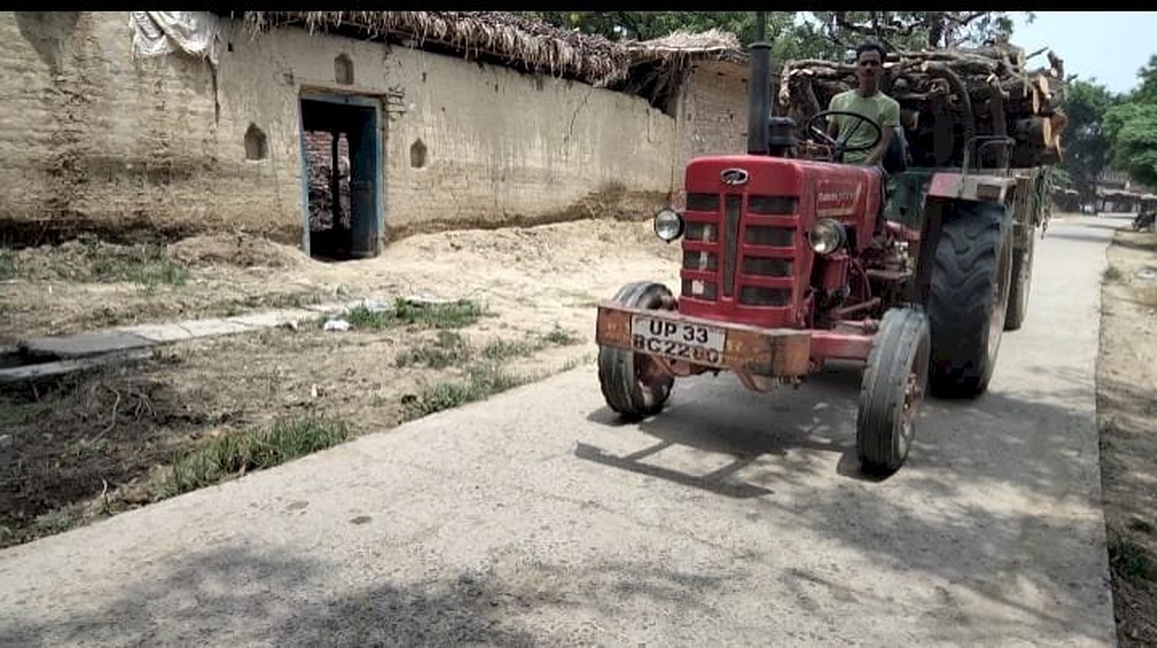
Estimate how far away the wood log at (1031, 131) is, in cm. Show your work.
Edges: (1014, 134), (1053, 134)
Real size: about 32.2 cm
Apparent size = 1053 - 1014 = 39 px
Focal length: about 800 px
Distance from the camera = focal length * real size / apparent size = 800 * 32.2 / 39 = 660.5 cm
